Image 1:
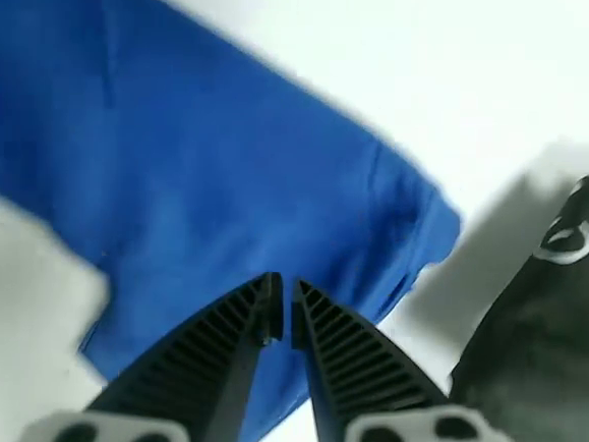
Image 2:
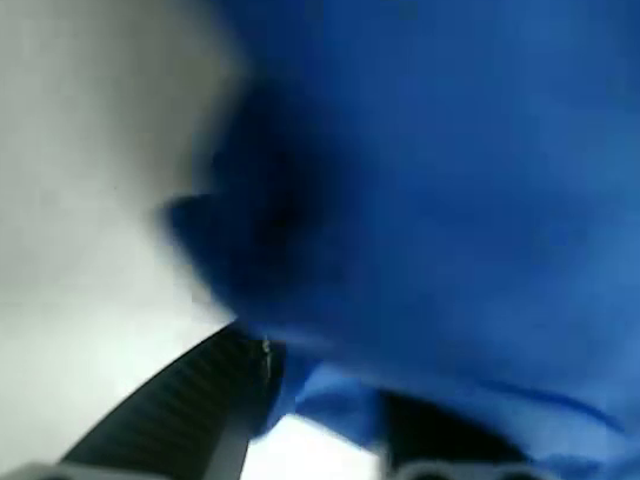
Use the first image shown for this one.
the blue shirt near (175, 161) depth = 24.7 centimetres
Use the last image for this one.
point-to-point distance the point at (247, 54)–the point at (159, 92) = 1.7 centimetres
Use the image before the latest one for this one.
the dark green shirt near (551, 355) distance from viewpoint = 21.0 centimetres
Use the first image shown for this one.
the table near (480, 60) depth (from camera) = 25.7 centimetres
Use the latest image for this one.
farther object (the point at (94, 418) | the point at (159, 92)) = the point at (94, 418)
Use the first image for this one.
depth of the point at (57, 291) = 25.0 centimetres
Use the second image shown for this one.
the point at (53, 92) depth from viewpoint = 9.4 centimetres
